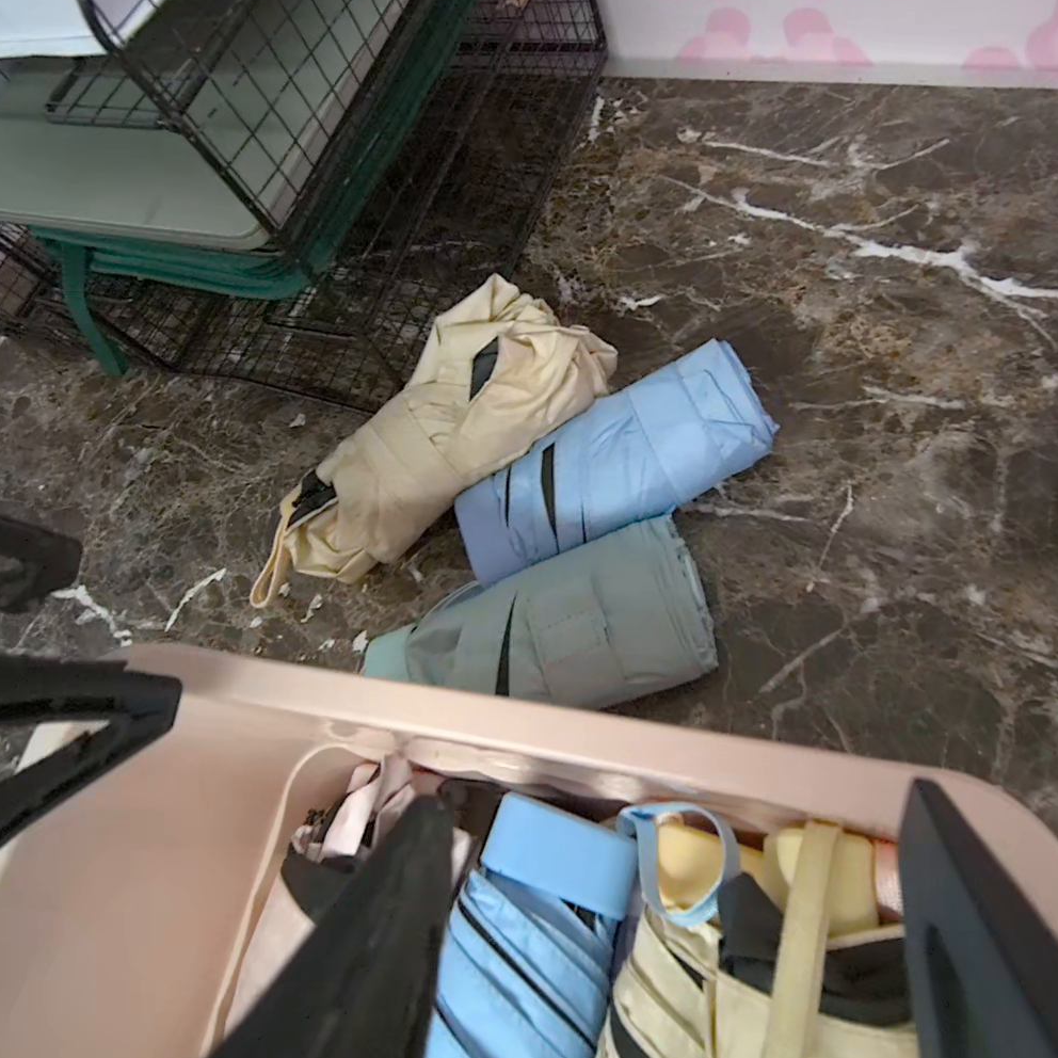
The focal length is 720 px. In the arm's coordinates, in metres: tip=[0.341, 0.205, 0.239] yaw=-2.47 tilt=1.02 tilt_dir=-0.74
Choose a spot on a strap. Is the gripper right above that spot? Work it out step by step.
Strap: at (802, 947)
Where the gripper would land: (760, 867)
Gap right in the picture ≈ 0.010 m
Gap up in the picture ≈ -0.016 m
Picture right, in the arm's axes = (cos(yaw), sin(yaw)) = (cos(-2.47), sin(-2.47)) = (-0.783, -0.622)
Picture up, in the arm's axes = (-sin(yaw), cos(yaw)) = (0.622, -0.783)
Move = gap right · picture right + gap up · picture up = 0.010 · (-0.783, -0.622) + (-0.016) · (0.622, -0.783) = (-0.018, 0.006) m
Target = tip + move = (0.341, 0.205) + (-0.018, 0.006) = (0.323, 0.211) m
Length of the move = √((-0.018)² + 0.006²) = 0.019 m
Lined up (within 0.02 m)? 0.019 < 0.02, so yes
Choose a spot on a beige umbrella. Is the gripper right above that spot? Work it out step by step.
Beige umbrella: at (439, 436)
Where the gripper would land: (760, 867)
Gap right in the picture ≈ -0.144 m
Gap up in the picture ≈ 0.167 m
Picture right, in the arm's axes = (cos(yaw), sin(yaw)) = (cos(-2.47), sin(-2.47)) = (-0.783, -0.622)
Picture up, in the arm's axes = (-sin(yaw), cos(yaw)) = (0.622, -0.783)
Move = gap right · picture right + gap up · picture up = -0.144 · (-0.783, -0.622) + 0.167 · (0.622, -0.783) = (0.217, -0.041) m
Target = tip + move = (0.341, 0.205) + (0.217, -0.041) = (0.558, 0.164) m
Length of the move = √(0.217² + (-0.041)²) = 0.221 m
Lined up (within 0.02 m)? 0.221 ≥ 0.02, so no
